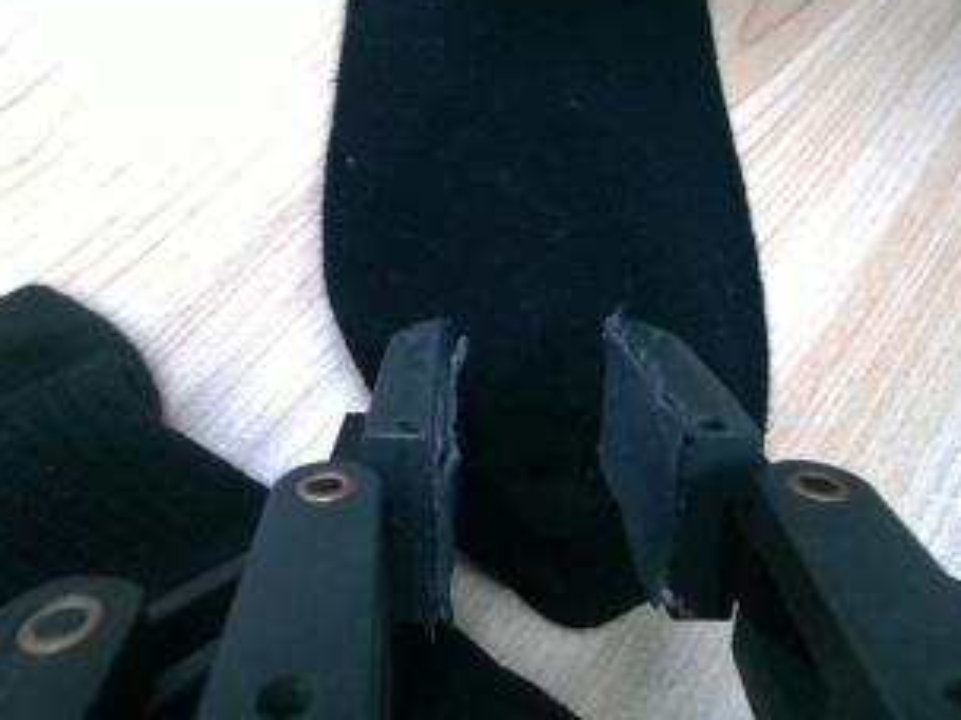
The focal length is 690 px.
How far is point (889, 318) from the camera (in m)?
0.125
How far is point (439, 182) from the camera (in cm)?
11.8
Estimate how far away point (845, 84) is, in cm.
14.9
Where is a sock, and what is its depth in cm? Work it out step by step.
Location: (537, 195)
Endpoints: (328, 291), (759, 291)
Size in pixels = 759 - 328 = 431 px
True size: about 7.0 cm
Depth = focal length * true size / size in pixels = 690 * 7.0 / 431 = 11.2 cm
